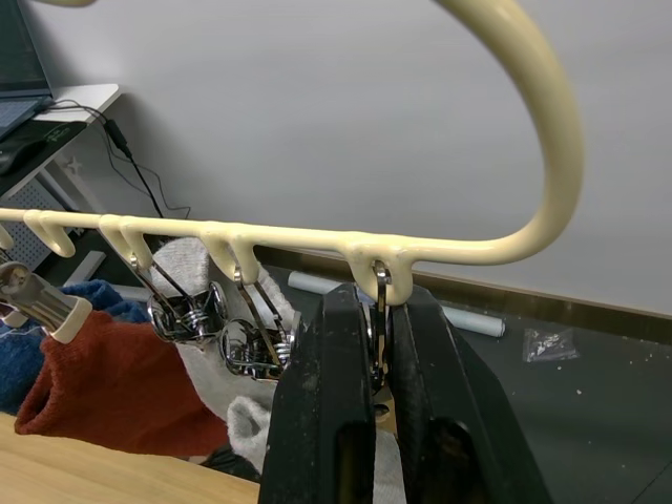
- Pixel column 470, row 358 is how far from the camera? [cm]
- About 6.9cm from the camera.
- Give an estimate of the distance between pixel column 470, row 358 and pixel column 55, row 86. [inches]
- About 48.6in apart.
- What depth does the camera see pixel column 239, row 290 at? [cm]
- About 10.9cm.
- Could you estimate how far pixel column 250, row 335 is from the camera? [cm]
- About 12.6cm from the camera.
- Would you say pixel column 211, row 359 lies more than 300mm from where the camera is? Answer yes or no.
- No
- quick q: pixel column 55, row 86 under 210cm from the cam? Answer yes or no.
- Yes
